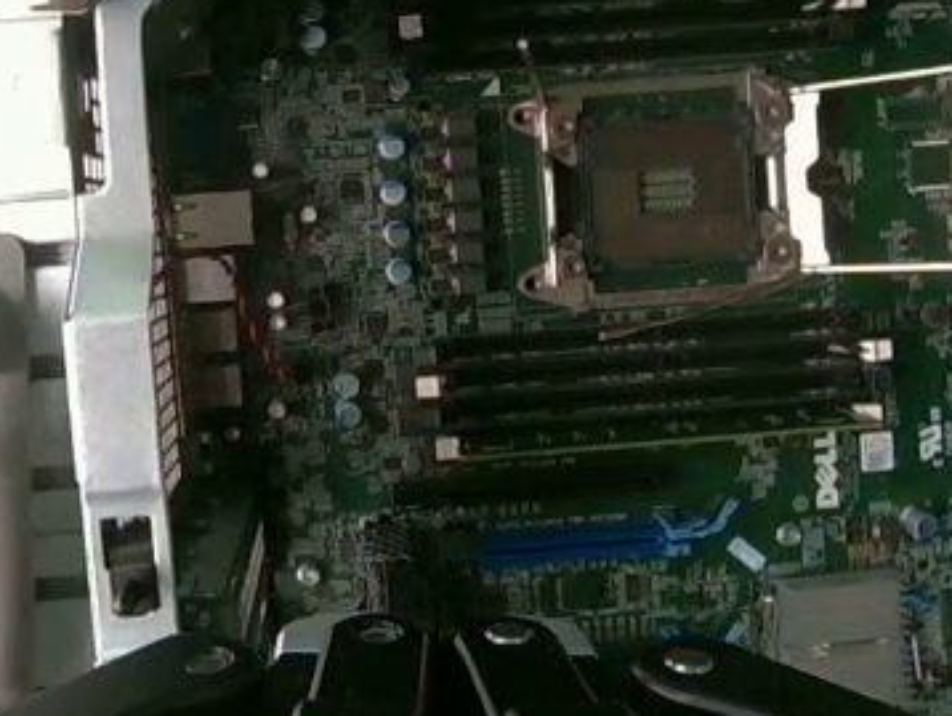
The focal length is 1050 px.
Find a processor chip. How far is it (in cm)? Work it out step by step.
Location: (668, 179)
Edge pixels: (588, 194), (750, 184)
Apparent span = sqrt((750 - 588)**2 + (194 - 184)**2) = 162 px
Actual span ~ 5.5 cm
Distance from the camera = focal length * actual span / apparent span = 1050 * 5.5 / 162 = 35.6 cm
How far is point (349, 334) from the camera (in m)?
0.35
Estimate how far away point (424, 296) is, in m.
0.35
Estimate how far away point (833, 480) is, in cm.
35.7
